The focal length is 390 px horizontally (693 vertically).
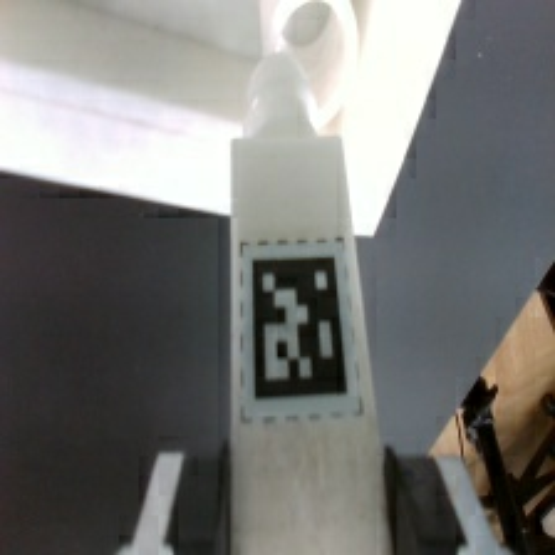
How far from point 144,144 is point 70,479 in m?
0.228

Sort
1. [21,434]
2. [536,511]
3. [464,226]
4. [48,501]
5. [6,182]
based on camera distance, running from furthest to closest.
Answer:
1. [536,511]
2. [48,501]
3. [21,434]
4. [464,226]
5. [6,182]

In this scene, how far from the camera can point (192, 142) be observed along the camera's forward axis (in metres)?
0.148

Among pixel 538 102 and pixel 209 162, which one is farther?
pixel 538 102

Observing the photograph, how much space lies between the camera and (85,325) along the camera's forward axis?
23.1cm

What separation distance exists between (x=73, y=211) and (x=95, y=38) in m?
0.069

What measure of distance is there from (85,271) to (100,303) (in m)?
0.016

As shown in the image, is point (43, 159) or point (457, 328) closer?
point (43, 159)

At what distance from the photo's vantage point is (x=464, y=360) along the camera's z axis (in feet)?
0.964

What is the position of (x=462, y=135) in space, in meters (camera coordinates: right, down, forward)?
(0.092, -0.040, 0.201)

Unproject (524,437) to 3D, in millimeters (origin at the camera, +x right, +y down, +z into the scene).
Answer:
(1272, 485, 2058)

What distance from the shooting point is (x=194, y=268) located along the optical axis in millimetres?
220

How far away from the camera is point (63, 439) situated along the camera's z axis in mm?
280

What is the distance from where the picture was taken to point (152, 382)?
0.861 ft

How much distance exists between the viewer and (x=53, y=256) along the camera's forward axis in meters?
0.205

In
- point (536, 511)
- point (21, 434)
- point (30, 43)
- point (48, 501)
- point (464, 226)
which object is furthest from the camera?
point (536, 511)

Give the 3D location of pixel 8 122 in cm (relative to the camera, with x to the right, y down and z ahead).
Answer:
(-9.6, -3.0, 13.7)

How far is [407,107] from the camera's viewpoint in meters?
0.151

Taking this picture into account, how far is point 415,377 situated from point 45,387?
25.6cm

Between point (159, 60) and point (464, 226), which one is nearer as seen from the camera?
point (159, 60)

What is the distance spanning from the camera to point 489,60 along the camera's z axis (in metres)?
0.183

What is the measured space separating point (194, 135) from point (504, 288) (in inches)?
8.52

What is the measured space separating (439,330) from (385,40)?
169 millimetres
